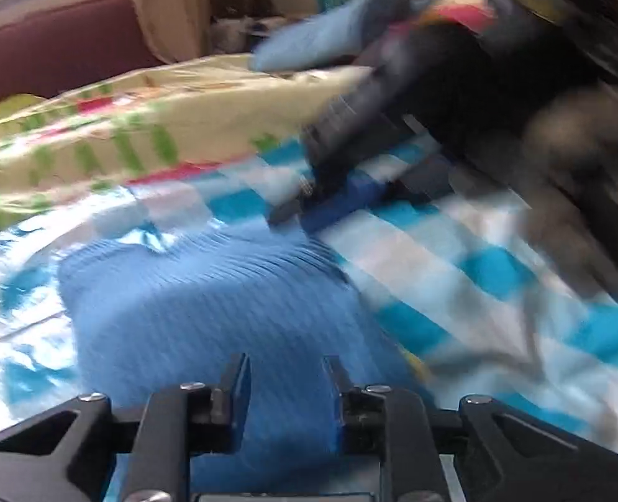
the blue ribbed garment at 212,305 camera distance (cm): 24.9
distance camera to pixel 505,43 (cm): 15.2
pixel 563,310 or pixel 141,102 in front: pixel 563,310
true distance pixel 516,109 to the blue ribbed garment at 212,305 (cm): 18.1
pixel 566,86 distance from viewpoint (cm): 15.0
range offset pixel 443,164 behind pixel 389,114 (cm): 6.2
pixel 141,102 to pixel 566,86 straight line (cm): 85.2
